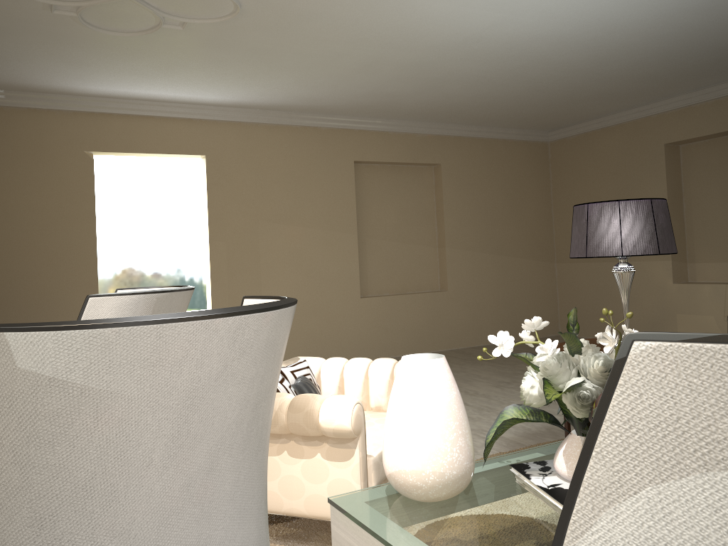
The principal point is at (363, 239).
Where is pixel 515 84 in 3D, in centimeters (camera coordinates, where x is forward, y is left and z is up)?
(523, -126, 128)

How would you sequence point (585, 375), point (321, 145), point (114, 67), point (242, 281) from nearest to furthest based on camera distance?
point (585, 375) → point (114, 67) → point (242, 281) → point (321, 145)

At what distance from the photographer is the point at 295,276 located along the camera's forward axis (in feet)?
18.9

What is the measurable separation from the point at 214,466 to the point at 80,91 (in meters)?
4.87

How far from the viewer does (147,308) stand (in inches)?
48.7

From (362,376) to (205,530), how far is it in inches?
80.8

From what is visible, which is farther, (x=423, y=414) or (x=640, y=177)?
(x=640, y=177)

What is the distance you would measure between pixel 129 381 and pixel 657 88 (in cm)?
592

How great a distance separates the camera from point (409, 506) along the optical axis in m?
6.25

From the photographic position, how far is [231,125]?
5.56m

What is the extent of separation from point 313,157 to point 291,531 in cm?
408

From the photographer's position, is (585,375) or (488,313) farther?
(488,313)

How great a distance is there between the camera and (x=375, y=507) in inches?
254

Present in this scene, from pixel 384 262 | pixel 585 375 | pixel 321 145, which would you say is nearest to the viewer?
pixel 585 375

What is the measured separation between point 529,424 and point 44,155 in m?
4.01

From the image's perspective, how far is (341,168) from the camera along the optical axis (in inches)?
238

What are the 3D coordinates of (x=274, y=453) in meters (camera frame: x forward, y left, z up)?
(2.06, 0.29, -0.70)

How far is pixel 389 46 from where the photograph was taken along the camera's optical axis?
13.6 ft

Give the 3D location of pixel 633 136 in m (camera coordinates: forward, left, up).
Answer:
(6.32, -2.70, 1.04)

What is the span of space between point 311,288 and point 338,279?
0.95ft

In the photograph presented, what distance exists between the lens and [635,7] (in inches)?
144

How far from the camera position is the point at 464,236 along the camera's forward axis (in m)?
6.70

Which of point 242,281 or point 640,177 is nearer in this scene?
point 242,281
